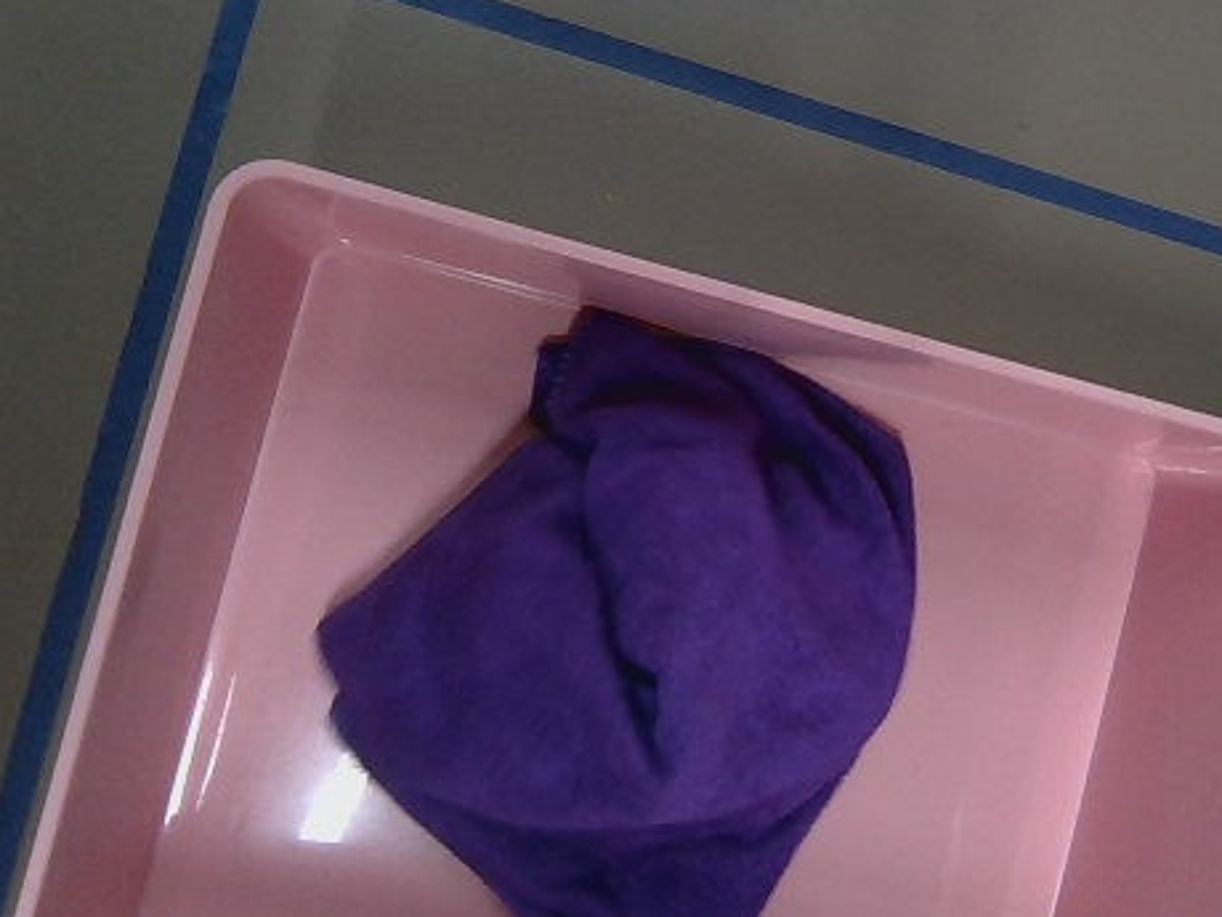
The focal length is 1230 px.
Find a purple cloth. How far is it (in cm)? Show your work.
Location: (628, 671)
Endpoints: (476, 867), (801, 378)
Size in pixels = √((801 - 476)² + (867 - 378)²) = 587 px
Real size ≈ 18.7 cm
Distance from the camera = focal length × real size / size in pixels = 1230 × 18.7 / 587 = 39.2 cm
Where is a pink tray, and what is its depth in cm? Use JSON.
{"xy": [1082, 780], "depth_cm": 43.9}
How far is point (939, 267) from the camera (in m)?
0.433
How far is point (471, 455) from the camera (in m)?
0.397
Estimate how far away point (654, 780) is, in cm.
37.4
